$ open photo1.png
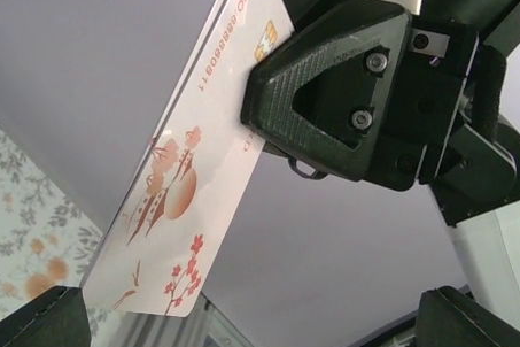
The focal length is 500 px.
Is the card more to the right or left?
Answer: left
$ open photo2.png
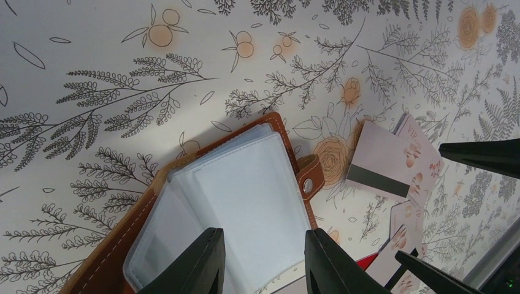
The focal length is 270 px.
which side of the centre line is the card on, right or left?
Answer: right
